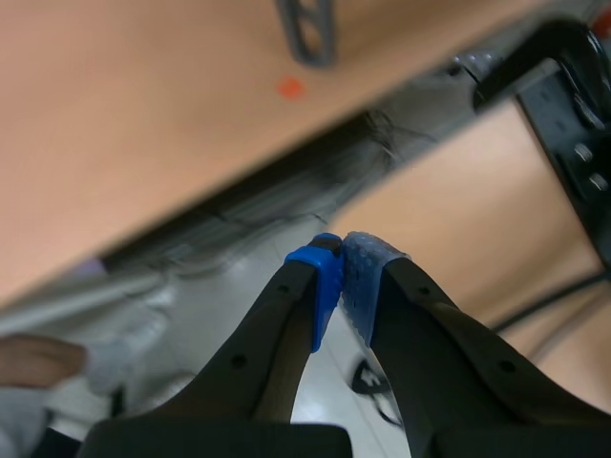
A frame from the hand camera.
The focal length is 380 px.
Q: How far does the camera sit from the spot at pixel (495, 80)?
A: About 41.0cm.
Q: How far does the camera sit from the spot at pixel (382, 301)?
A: About 10.3cm.
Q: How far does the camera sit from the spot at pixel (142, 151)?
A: About 41.0cm.
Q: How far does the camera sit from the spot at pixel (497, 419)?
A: About 6.1cm.
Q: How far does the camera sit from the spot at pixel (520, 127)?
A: About 35.7cm.
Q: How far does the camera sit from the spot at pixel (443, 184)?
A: About 36.7cm.
